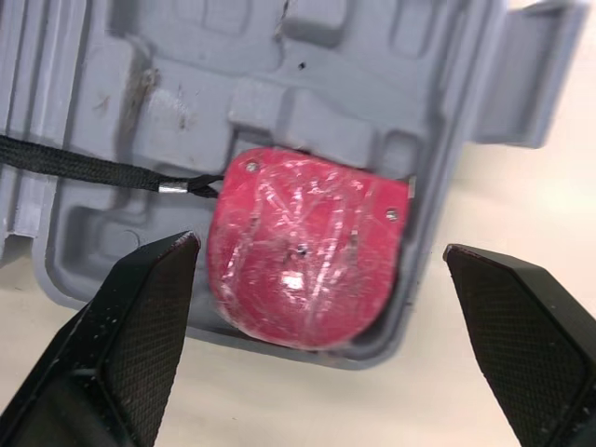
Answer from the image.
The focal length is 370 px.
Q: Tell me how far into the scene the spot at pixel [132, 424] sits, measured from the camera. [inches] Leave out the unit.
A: 2.4
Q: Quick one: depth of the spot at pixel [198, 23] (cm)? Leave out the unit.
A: 11.6
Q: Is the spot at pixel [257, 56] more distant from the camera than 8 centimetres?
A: Yes.
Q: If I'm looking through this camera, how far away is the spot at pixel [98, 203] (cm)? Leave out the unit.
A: 11.5
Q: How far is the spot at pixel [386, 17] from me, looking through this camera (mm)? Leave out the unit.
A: 115
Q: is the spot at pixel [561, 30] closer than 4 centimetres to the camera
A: No.
